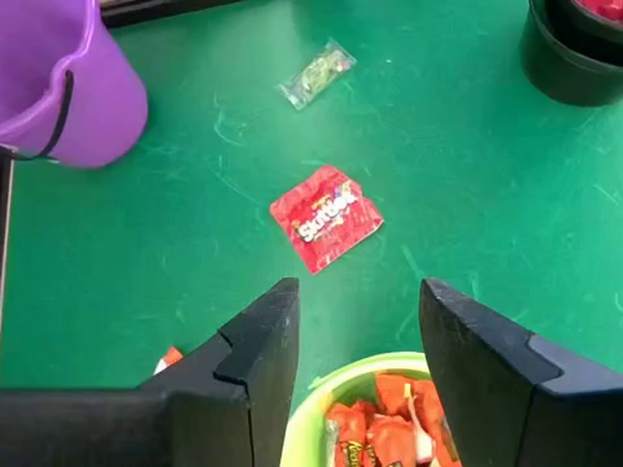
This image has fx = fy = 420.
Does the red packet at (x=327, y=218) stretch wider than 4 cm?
yes

